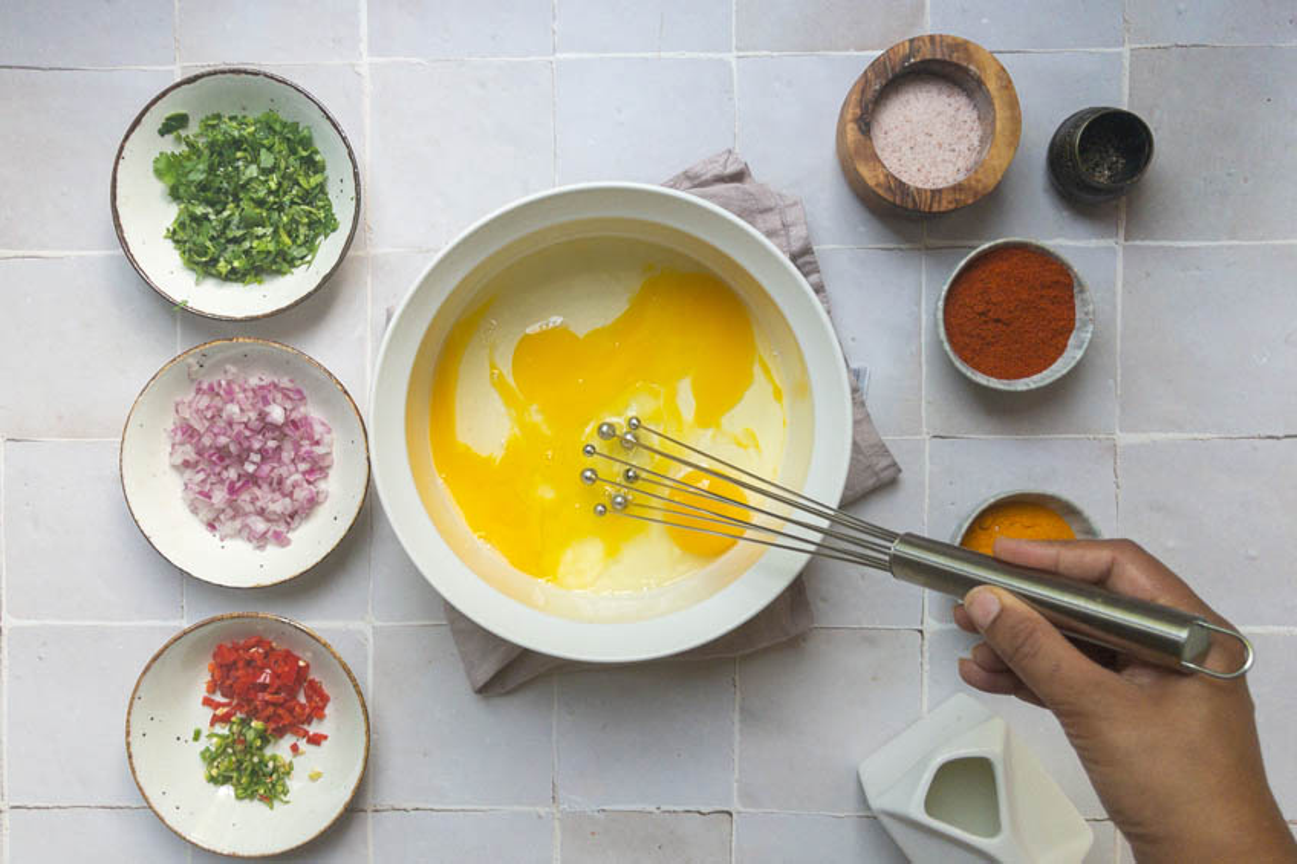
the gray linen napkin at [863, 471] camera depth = 61.3 cm
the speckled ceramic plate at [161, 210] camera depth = 62.4 cm
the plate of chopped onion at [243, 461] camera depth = 61.5 cm
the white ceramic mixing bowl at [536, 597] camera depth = 57.9 cm
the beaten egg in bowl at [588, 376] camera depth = 58.9 cm
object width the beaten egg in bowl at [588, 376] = 20.4 cm
